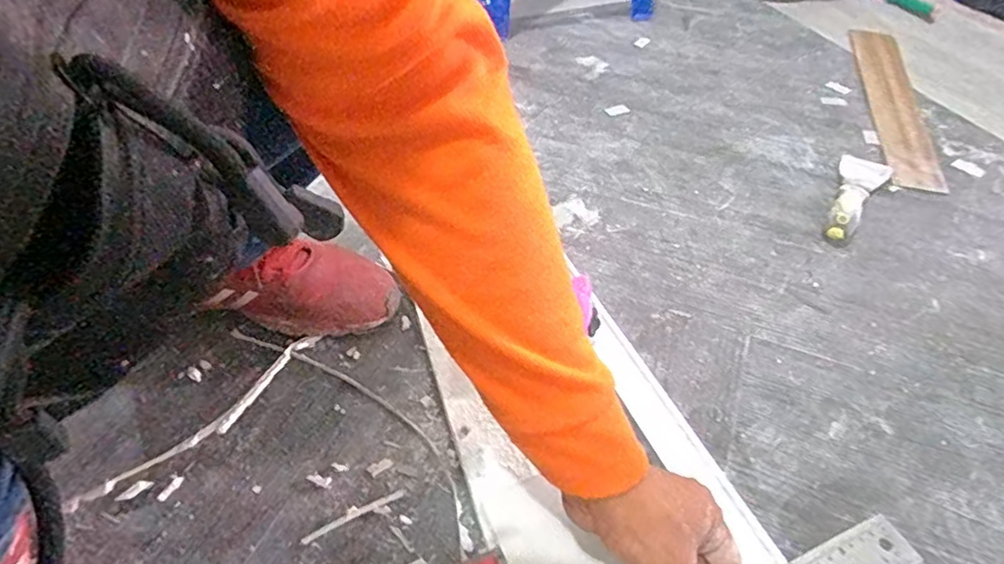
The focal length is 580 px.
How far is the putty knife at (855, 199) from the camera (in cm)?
69.2
